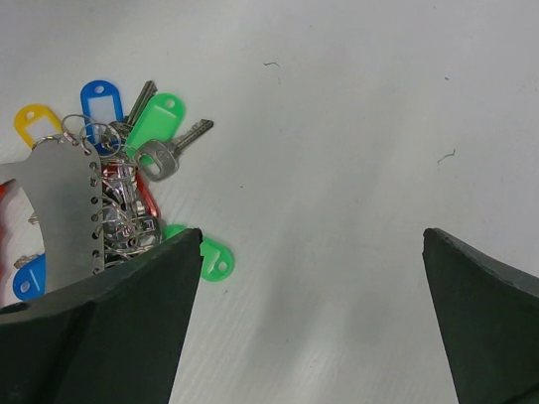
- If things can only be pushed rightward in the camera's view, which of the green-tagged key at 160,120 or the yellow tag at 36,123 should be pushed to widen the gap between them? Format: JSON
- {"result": "the green-tagged key"}
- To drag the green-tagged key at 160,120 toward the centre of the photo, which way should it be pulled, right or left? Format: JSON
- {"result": "right"}
